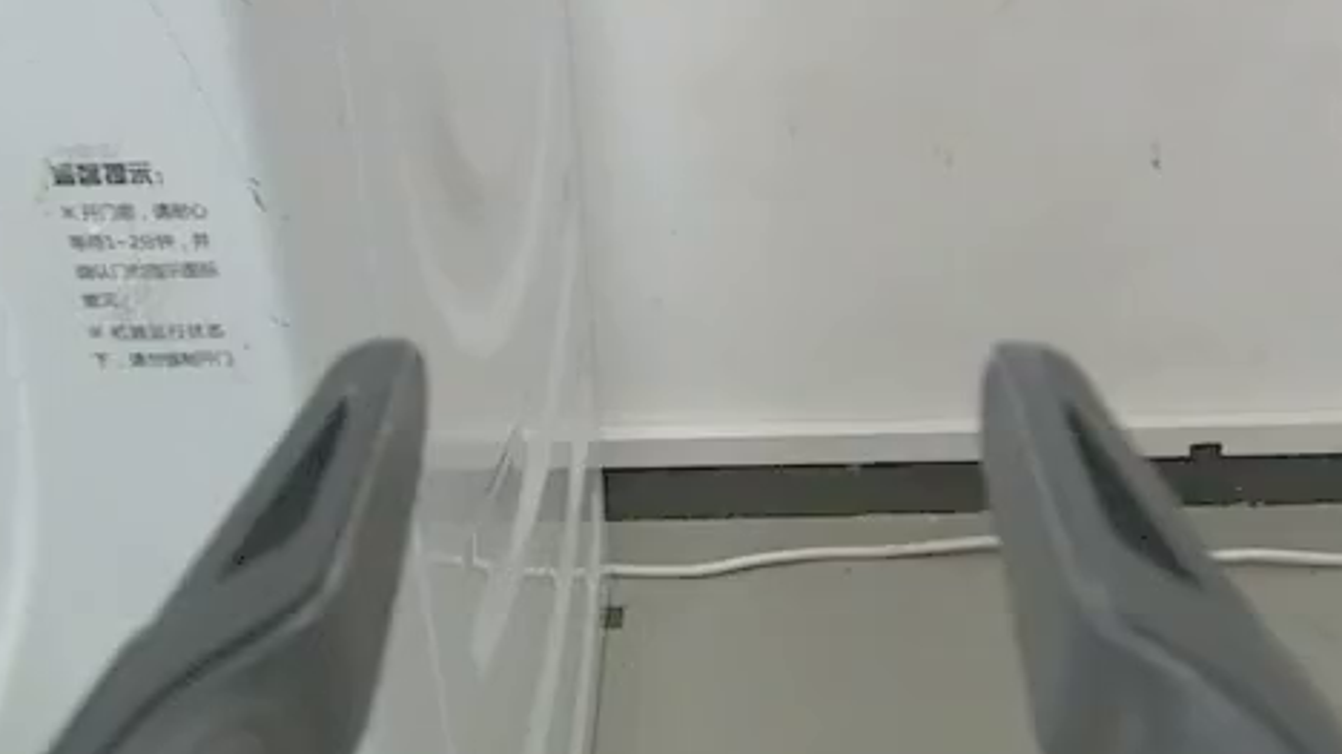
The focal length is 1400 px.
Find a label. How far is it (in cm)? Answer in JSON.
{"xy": [153, 239], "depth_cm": 28.1}
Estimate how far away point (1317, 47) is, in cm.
80.5
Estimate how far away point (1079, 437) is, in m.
0.099
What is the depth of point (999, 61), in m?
0.813
